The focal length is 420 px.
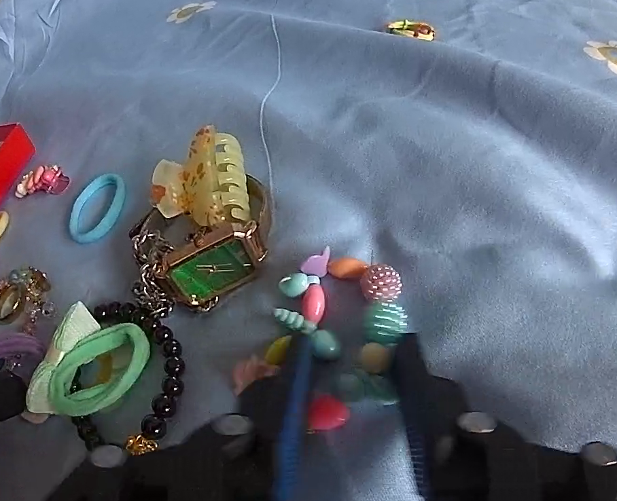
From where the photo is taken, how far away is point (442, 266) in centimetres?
13.6

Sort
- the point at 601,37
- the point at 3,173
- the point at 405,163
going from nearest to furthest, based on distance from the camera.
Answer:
1. the point at 405,163
2. the point at 601,37
3. the point at 3,173

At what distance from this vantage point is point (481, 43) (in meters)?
0.21

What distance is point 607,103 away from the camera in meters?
0.14

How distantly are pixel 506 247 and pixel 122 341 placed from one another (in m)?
0.14

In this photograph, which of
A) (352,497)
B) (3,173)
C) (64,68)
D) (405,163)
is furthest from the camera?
(64,68)

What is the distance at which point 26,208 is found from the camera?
22.6 cm

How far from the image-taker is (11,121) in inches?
12.09

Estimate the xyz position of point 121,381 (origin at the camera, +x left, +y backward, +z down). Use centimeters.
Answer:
(6.7, -13.3, 4.6)

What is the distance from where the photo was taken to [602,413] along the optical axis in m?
0.09

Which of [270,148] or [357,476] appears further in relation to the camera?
[270,148]

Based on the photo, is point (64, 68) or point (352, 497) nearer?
point (352, 497)

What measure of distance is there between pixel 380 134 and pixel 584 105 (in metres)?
0.09

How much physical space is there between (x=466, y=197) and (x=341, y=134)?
60 mm

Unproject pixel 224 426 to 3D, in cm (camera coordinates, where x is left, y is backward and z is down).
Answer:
(1.8, -8.1, 3.7)

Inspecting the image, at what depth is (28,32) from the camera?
37.5 centimetres

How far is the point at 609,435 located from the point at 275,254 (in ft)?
0.42

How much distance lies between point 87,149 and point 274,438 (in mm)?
233

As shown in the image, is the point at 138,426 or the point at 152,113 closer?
the point at 138,426

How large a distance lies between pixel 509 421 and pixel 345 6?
27.9 centimetres

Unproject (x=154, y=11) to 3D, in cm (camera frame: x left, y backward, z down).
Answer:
(15.4, -33.7, -22.7)

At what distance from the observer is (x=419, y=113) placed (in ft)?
0.56

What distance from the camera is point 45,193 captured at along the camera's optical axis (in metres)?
0.23
